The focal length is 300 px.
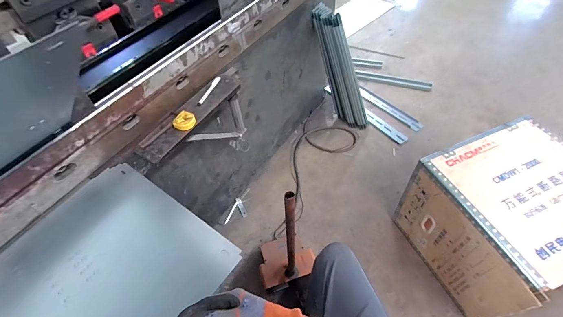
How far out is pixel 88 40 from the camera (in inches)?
25.47

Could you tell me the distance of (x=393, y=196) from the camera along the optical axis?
62.01 inches

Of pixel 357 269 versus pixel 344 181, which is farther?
pixel 344 181

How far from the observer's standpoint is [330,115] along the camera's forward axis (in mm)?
2040

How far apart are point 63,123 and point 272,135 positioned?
1.064 meters

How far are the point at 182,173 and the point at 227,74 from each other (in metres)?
0.402

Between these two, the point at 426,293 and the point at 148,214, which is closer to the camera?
the point at 148,214

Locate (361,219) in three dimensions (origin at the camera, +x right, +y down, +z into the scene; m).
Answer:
(0.394, 0.300, 1.465)

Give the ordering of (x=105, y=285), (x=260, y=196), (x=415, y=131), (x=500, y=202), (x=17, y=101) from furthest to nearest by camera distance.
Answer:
1. (x=415, y=131)
2. (x=260, y=196)
3. (x=500, y=202)
4. (x=105, y=285)
5. (x=17, y=101)

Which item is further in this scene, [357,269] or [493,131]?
[493,131]

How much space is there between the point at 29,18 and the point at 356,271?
33.88 inches

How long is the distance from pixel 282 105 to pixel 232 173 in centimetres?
49.3

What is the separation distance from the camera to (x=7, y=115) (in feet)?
2.055

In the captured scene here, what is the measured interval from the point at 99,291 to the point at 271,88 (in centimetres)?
105.5

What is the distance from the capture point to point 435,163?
3.514ft

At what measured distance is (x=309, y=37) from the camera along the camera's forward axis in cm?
161.9

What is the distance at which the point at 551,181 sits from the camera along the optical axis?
3.325 ft

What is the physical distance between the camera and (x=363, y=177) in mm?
1685

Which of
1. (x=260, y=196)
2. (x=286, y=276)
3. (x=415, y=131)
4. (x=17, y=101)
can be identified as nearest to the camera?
(x=17, y=101)

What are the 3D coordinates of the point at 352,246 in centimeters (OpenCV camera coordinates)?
(33.1, 40.9, 137.6)

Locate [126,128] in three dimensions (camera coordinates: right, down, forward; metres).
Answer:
(-0.430, -0.083, 0.819)

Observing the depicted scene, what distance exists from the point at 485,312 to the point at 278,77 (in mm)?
1263

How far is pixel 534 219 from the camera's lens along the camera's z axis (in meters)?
0.916
